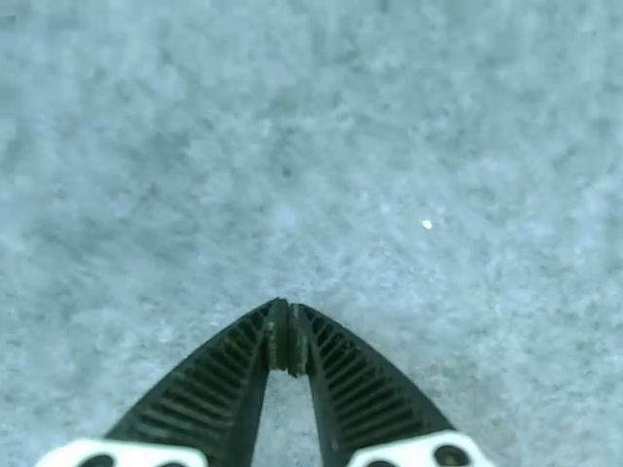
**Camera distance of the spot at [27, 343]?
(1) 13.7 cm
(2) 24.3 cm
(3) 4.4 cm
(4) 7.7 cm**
(1) 13.7 cm

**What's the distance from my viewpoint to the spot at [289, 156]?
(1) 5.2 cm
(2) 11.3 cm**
(2) 11.3 cm

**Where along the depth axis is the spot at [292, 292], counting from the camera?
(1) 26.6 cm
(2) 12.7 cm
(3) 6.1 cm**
(2) 12.7 cm

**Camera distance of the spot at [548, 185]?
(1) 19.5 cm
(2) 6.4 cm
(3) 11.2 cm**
(3) 11.2 cm

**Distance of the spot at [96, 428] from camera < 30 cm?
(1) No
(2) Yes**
(2) Yes

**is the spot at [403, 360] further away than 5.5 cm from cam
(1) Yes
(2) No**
(1) Yes

